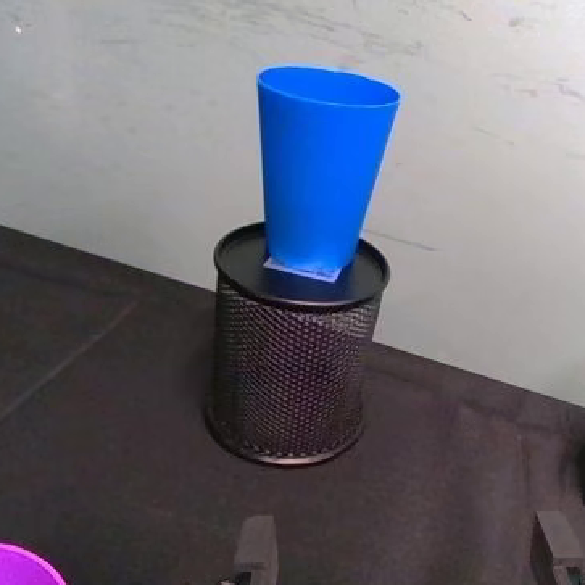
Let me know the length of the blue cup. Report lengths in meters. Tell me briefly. It comes to about 0.096 m.
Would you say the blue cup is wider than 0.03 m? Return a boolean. true
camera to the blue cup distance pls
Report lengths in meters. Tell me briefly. Its depth is about 0.253 m.
